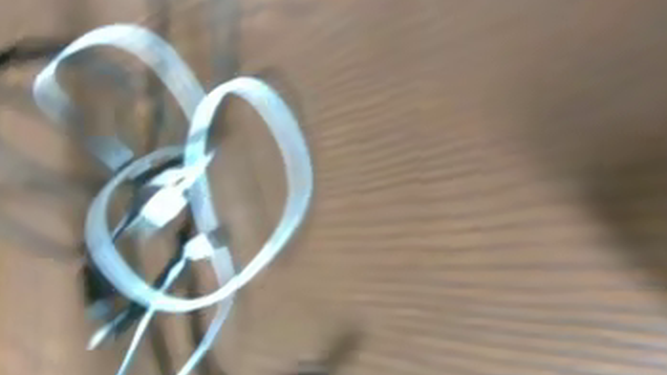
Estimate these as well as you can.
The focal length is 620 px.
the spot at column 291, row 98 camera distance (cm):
26.4
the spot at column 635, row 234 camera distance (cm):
13.0
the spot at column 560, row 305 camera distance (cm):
14.4
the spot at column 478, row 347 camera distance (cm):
16.4
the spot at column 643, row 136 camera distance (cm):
13.1
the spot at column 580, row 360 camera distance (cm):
13.7
